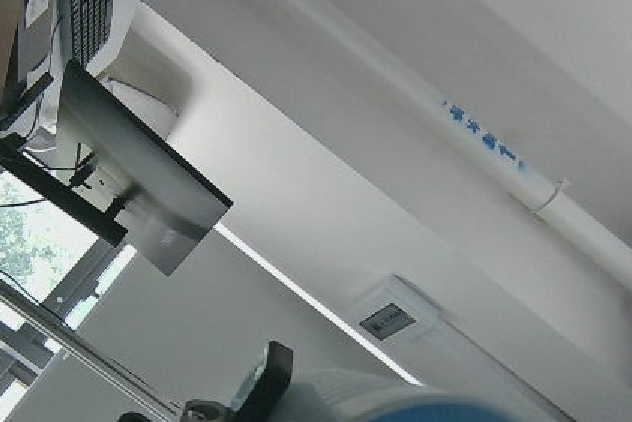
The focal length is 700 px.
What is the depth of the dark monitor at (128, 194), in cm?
120.7
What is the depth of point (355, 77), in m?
2.498
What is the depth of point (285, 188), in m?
2.632
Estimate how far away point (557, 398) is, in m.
2.703
